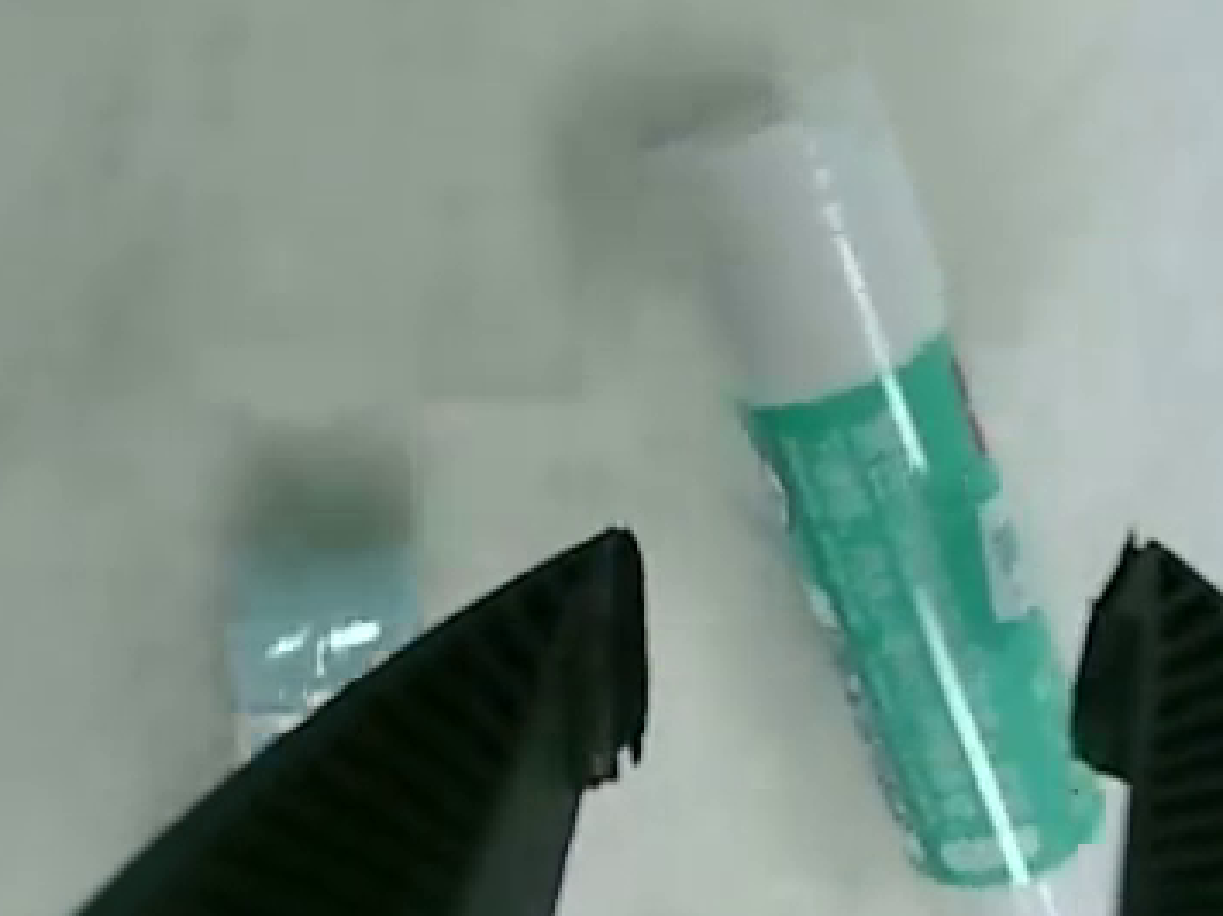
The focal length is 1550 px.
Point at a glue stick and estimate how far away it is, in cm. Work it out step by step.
Location: (849, 387)
Edges: (803, 575), (1007, 512)
Apparent span = sqrt((1007 - 803)^2 + (575 - 512)^2) = 214 px
Real span: about 1.9 cm
Depth = focal length * real span / apparent span = 1550 * 1.9 / 214 = 13.8 cm
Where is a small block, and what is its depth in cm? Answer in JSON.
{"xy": [322, 631], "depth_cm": 12.7}
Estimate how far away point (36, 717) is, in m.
0.14
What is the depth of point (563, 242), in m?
0.14
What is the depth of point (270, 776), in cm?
10.0
